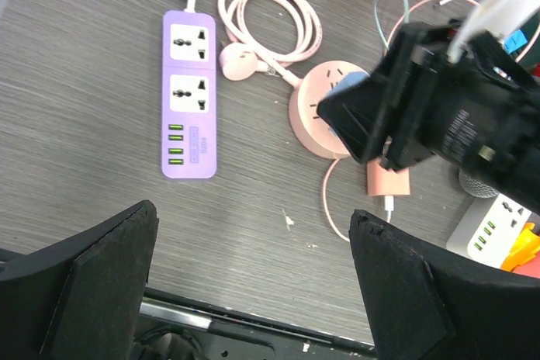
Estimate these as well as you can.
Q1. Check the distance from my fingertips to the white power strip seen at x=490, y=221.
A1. 0.354 metres.

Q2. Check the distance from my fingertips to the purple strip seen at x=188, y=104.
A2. 0.189 metres.

